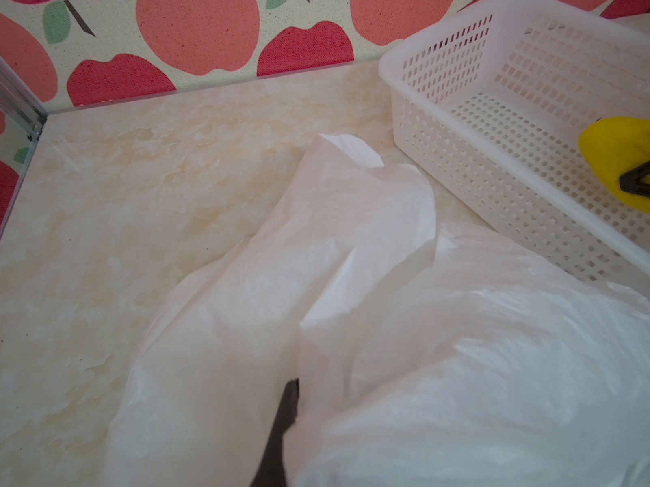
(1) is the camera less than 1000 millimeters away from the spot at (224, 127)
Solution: Yes
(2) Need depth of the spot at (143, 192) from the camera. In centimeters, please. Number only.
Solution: 35.7
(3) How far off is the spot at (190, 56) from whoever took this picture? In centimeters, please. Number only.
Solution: 44.8
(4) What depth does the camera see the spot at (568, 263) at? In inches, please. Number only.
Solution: 10.8
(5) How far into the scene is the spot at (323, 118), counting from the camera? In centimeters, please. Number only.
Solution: 42.7
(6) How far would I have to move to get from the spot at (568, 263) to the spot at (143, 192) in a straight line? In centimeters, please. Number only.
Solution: 48.9
